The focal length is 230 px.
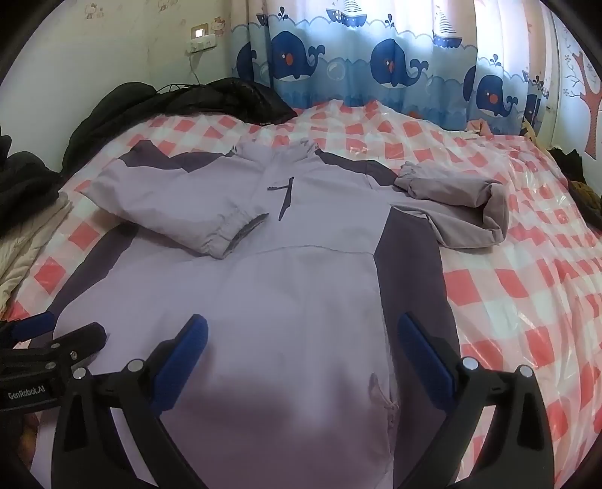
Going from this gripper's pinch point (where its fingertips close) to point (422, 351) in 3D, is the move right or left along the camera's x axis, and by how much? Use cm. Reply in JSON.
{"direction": "right", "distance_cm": 5.1}

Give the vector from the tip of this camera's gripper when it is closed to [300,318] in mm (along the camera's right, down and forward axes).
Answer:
(-1, 23, 76)

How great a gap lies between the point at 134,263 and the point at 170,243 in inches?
2.42

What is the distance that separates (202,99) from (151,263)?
653 mm

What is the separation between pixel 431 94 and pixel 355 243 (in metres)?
0.97

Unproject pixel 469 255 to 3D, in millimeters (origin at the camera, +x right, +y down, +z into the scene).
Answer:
(261, 4, 291)

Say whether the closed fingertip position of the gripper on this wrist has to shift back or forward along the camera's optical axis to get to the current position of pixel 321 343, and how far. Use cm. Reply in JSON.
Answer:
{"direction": "forward", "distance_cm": 5.5}

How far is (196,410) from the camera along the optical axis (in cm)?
13.6

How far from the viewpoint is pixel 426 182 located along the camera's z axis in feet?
1.07

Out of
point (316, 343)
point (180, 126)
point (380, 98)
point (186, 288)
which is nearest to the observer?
point (316, 343)

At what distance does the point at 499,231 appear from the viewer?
25.0cm

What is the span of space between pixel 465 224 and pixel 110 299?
0.49 meters

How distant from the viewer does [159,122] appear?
1.833 feet

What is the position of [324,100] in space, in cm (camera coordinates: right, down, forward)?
(9.8, -62.5, 80.8)

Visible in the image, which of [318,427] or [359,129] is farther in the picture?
[359,129]

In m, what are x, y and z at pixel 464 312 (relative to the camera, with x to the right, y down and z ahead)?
(0.199, 0.073, 0.223)

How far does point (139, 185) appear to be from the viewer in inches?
11.43

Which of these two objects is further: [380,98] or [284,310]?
[380,98]

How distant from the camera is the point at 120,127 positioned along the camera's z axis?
46.9cm

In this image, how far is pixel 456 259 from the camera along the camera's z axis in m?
0.29

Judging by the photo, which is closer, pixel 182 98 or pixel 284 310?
pixel 284 310

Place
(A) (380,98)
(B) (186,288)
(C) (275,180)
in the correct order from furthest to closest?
(A) (380,98), (C) (275,180), (B) (186,288)

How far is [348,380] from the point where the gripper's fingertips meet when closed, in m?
0.08

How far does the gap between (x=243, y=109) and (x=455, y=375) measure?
910 millimetres

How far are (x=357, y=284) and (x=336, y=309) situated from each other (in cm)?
3.6

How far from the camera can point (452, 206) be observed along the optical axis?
1.033 feet

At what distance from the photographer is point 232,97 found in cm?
67.9
